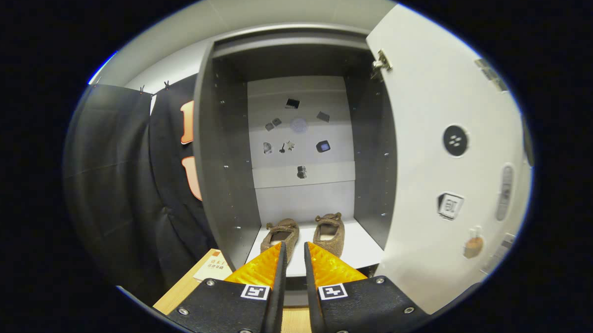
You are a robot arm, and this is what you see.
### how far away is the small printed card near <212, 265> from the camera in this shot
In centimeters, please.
49.5 centimetres

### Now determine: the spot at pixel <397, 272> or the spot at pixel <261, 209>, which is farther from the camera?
The spot at pixel <261, 209>

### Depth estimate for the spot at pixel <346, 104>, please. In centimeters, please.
53.3 centimetres

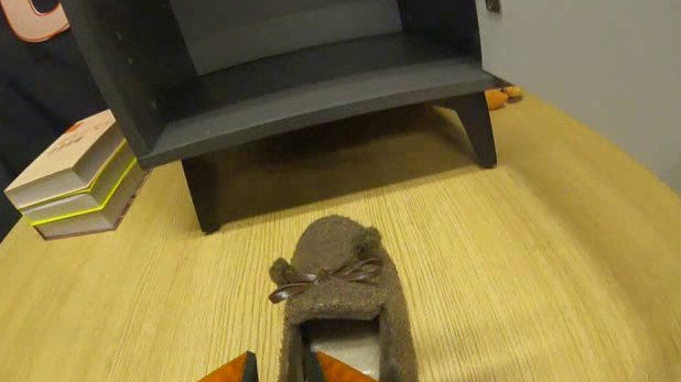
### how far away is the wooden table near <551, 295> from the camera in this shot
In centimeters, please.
24.2 centimetres

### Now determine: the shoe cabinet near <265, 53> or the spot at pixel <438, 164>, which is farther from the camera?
The shoe cabinet near <265, 53>

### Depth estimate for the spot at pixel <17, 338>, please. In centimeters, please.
26.2 centimetres

